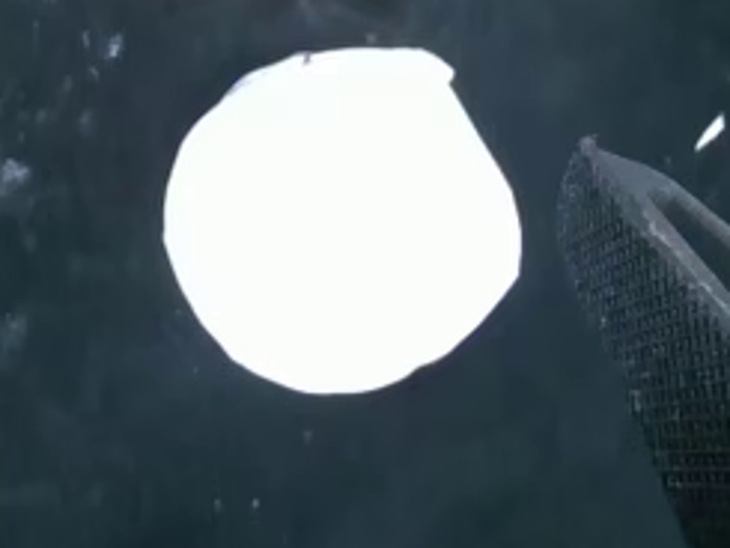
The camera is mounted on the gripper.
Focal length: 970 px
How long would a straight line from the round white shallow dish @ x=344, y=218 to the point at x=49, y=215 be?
88 mm.

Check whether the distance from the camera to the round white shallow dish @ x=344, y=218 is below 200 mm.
No.

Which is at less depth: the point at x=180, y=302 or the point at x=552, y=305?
The point at x=180, y=302.

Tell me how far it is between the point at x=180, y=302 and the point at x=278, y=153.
55 mm.

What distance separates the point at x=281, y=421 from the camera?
298 mm.

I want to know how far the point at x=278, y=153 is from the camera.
282 mm.

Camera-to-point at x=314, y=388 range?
300 mm.

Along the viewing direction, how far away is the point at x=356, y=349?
281 mm.

